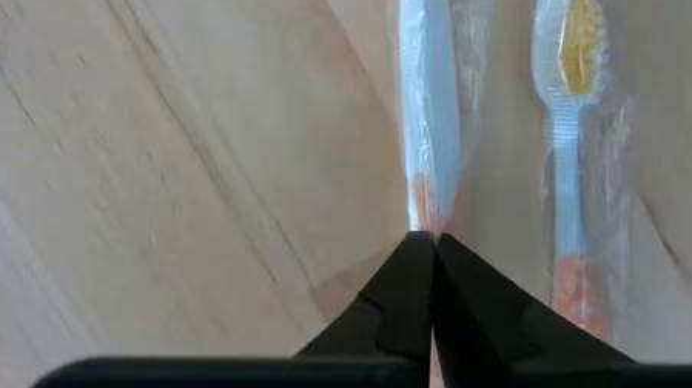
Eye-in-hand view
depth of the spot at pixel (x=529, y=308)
approx. 2.7 in
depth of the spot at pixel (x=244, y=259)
approx. 4.8 in
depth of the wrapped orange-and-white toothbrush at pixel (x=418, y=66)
approx. 4.6 in
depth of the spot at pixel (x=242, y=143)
approx. 4.7 in
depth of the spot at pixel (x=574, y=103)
approx. 4.5 in
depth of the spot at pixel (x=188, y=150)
approx. 4.7 in
